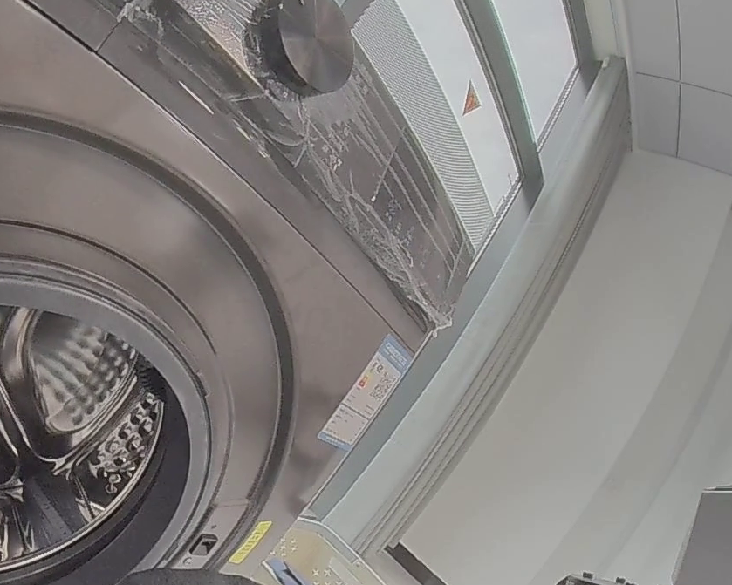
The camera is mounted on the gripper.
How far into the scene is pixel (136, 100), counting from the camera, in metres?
0.18m
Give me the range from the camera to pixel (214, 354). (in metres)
0.28m
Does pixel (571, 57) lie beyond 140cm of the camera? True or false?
True
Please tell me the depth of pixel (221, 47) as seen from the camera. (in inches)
8in
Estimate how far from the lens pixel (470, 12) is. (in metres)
1.56m
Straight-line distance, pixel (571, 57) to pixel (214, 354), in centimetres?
275cm
